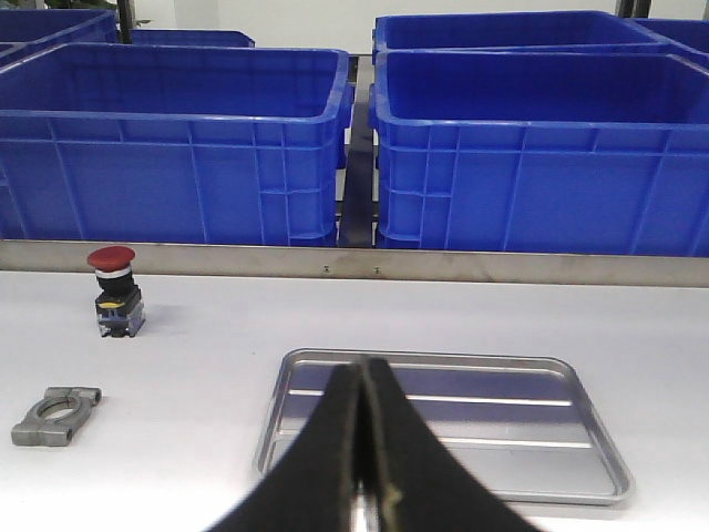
### At what distance from the camera does the spot at column 497, row 500 appear in mm?
About 68 mm.

### Range to the spot at column 387, row 355 in mm?
About 456 mm.

### I want to know how far the spot at column 507, row 75 is from the camera. [mm]
About 742 mm.

### distance camera the spot at column 515, row 336
[mm]
About 494 mm.

### Could you tell me how far apart the spot at column 387, row 355 and the spot at column 507, row 75 really are in mm?
About 470 mm.

### I need to know which of the spot at column 91, row 376 and the spot at column 373, row 284 is farther from the camera.
The spot at column 373, row 284.

### Measure the spot at column 515, row 336 to the spot at column 91, row 376, straight line. [mm]
About 361 mm.

